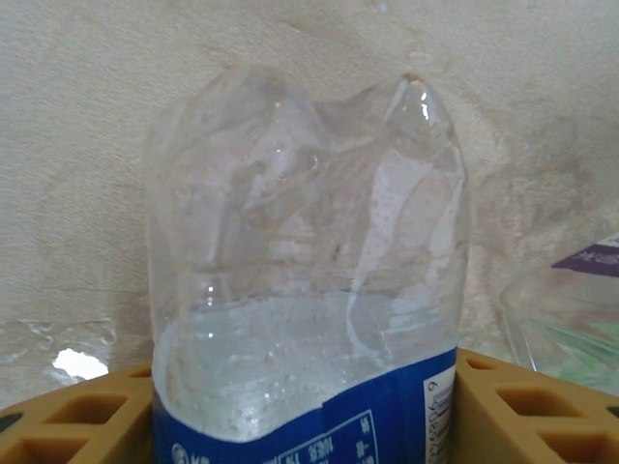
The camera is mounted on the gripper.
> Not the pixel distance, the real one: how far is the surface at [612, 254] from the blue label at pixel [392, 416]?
8.0 centimeters.
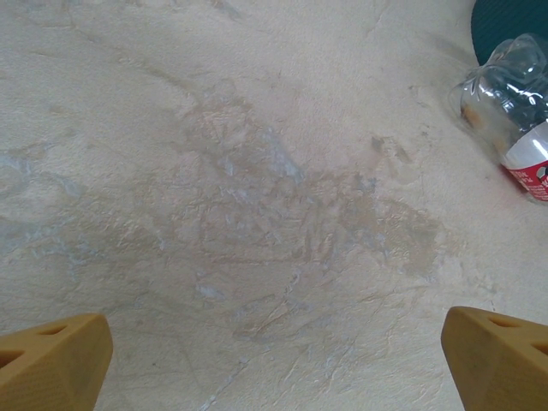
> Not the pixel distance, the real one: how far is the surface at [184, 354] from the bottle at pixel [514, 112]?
23.7 centimeters.
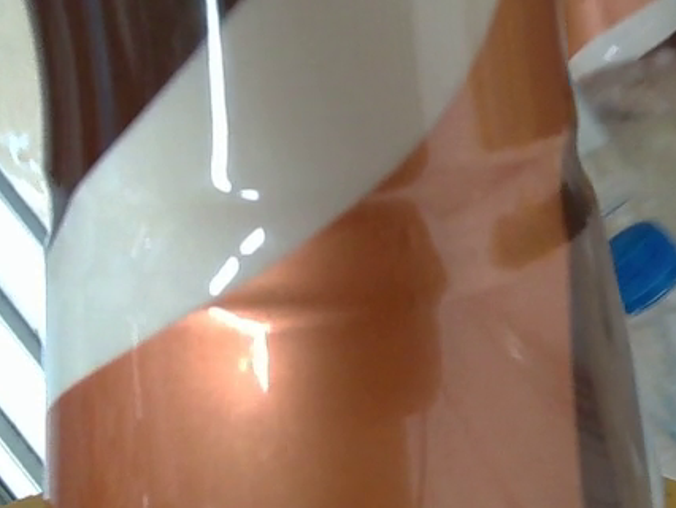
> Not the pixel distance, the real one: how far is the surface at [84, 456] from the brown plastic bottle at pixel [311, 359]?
2.3 centimeters.
